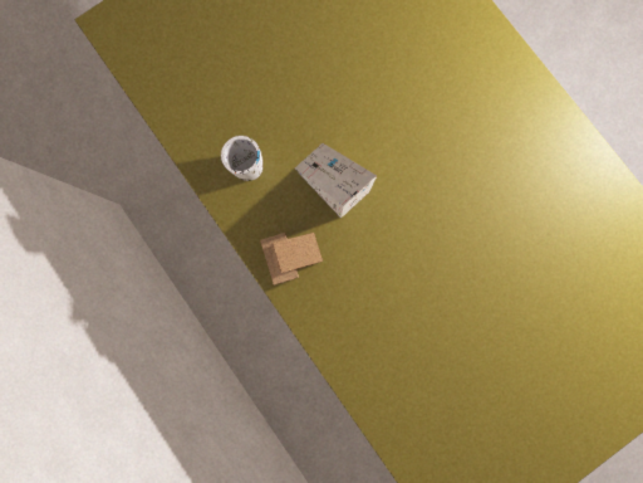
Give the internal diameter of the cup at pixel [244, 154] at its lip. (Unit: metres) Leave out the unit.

0.049

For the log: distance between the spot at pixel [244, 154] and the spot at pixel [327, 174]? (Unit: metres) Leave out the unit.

0.148

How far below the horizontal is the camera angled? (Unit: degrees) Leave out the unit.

84

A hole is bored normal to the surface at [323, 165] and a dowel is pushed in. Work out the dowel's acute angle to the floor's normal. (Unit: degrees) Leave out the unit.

44

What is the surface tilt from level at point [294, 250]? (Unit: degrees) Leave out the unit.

27

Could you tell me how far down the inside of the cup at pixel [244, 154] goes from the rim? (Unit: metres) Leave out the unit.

0.060

